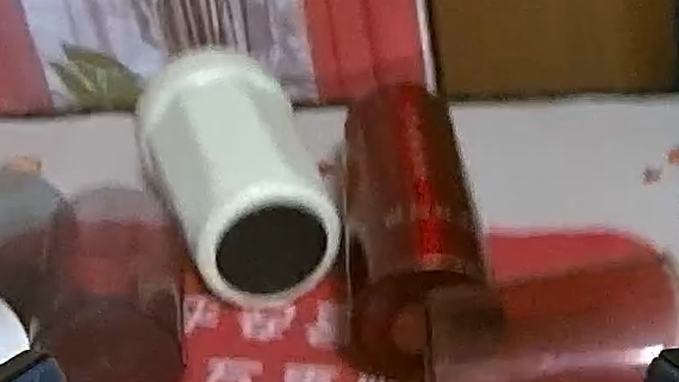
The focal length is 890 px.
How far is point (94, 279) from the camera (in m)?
0.346
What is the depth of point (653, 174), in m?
0.462
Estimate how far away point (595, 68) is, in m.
0.644
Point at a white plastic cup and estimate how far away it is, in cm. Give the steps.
Position in the image: (247, 194)
Edges: (171, 207), (305, 146)
Span in the image = √((305 - 171)² + (207 - 146)²) = 147 px
Real span ≈ 6.9 cm
Depth = focal length × real span / span in the image = 890 × 6.9 / 147 = 41.8 cm
